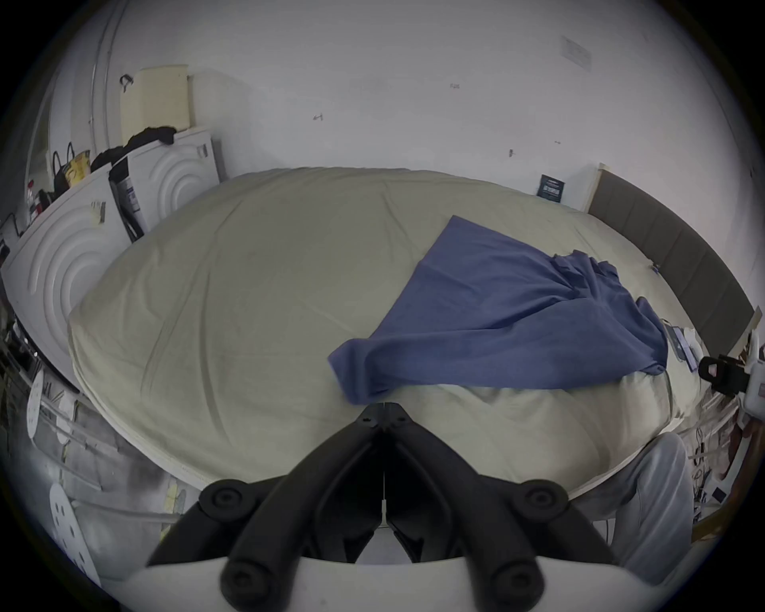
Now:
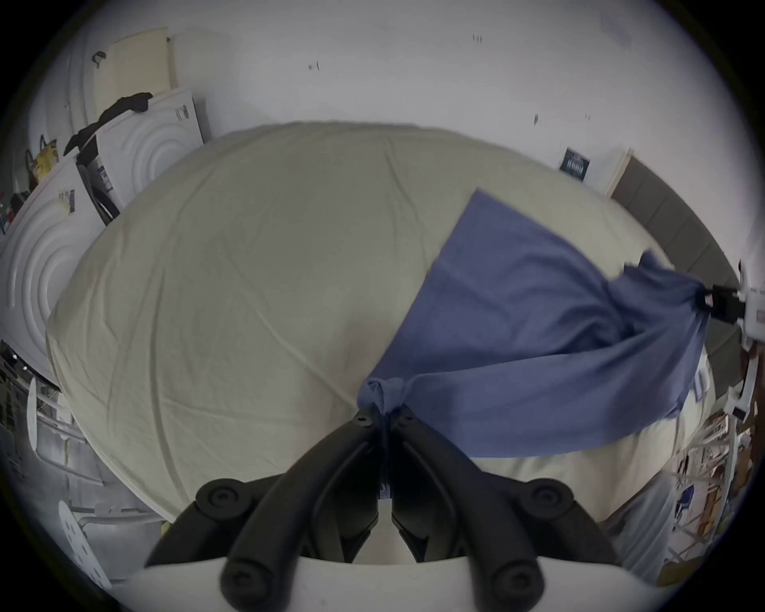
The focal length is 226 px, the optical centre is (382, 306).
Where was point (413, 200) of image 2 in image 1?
[403, 225]
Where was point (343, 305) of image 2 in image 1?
[356, 288]
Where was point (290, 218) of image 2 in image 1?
[313, 239]
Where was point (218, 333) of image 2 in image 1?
[263, 308]
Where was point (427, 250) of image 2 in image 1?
[414, 256]
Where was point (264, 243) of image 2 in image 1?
[295, 254]
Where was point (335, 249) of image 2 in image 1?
[348, 257]
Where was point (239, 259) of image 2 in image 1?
[276, 264]
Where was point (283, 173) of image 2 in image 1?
[301, 208]
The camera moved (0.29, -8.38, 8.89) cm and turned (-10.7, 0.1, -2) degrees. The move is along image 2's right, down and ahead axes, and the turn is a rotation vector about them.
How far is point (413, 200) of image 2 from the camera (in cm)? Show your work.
Match in image 1: (403, 225)
Lens distortion: too large to triangulate
Depth by eye ≈ 32.8 cm
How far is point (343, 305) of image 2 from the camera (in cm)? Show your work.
Match in image 1: (356, 288)
Lens distortion: small
Corrected for the turn = (356, 288) rotated by (10.7, -0.1, 2) degrees = (356, 243)
Shift in y = 243 - 305 = -62 px
Pixels from centre = 243 - 306 = -63 px
Depth = (focal length × move down - pixels from centre × move ahead) / shift = (226 × (-8.38) - (-63) × 8.89) / (-62) = (-1893.88 - (-560.07)) / (-62) = -1333.81 / (-62) = 21.5 cm
